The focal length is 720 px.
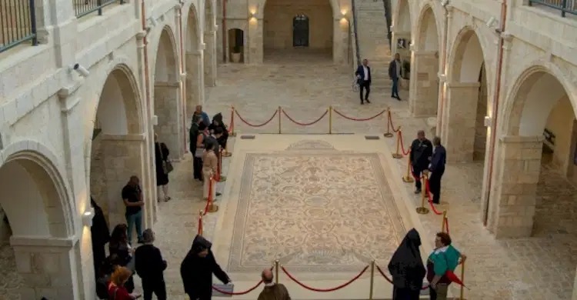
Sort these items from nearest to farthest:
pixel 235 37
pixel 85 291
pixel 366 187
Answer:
pixel 85 291 → pixel 366 187 → pixel 235 37

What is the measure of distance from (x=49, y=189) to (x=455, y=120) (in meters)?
11.3

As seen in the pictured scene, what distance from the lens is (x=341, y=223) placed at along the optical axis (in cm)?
1427

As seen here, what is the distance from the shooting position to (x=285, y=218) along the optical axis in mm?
14484

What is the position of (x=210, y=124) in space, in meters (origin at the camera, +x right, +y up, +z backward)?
(-1.81, 0.60, -16.62)

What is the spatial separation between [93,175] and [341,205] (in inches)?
231

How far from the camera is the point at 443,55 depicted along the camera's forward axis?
17.6 meters

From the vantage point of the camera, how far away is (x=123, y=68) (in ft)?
39.4

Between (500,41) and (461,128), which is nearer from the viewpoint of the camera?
(500,41)

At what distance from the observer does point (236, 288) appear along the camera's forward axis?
11680mm

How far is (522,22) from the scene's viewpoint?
486 inches

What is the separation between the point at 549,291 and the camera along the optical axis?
11648 mm

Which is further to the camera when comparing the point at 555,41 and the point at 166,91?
the point at 166,91

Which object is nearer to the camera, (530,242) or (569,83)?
(569,83)

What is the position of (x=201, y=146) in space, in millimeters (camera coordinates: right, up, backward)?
(-1897, 75, -15547)

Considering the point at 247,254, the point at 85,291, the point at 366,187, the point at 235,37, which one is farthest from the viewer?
the point at 235,37

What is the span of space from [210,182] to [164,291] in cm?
439

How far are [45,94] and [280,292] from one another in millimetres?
3528

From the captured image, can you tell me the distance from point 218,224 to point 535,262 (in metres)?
5.96

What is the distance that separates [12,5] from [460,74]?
10732mm

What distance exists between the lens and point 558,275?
12172mm

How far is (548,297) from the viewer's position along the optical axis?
11.5 m

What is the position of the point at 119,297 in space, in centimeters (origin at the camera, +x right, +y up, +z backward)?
(-212, -185, -897)
